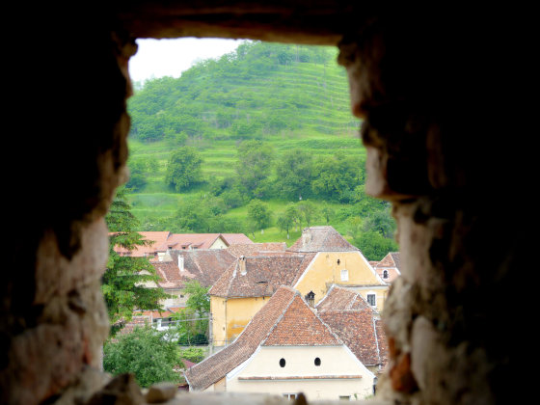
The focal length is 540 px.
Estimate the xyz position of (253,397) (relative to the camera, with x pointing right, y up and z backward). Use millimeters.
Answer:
(-98, -1129, -3109)

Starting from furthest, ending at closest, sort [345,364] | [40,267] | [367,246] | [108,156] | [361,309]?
[367,246], [361,309], [345,364], [108,156], [40,267]

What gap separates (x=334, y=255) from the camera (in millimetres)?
32724

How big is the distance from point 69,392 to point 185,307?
1505 inches

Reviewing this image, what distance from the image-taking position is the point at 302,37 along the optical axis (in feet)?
9.81

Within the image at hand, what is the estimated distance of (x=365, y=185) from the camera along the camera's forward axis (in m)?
3.06

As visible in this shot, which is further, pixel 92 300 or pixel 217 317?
pixel 217 317

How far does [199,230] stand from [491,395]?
74.7 m

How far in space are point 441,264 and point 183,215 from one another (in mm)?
77040

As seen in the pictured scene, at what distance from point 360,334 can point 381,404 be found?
1823cm

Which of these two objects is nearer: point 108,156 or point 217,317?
point 108,156

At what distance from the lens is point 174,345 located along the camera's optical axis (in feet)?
65.8

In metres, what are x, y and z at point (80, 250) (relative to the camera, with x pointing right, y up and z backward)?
(-0.92, -0.23, -2.61)

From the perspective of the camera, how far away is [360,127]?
287 cm

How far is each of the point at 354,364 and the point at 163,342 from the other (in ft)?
22.4

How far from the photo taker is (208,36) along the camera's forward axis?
3.11 metres

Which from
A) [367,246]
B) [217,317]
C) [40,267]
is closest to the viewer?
[40,267]

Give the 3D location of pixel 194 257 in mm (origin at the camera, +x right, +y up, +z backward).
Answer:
(-6756, -4950, -47941)

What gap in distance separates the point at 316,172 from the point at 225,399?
7714 centimetres

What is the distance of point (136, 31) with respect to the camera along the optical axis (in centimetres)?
293

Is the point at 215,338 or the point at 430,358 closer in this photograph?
the point at 430,358

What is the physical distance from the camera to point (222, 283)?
32.4 metres

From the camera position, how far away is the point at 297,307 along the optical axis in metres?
19.3
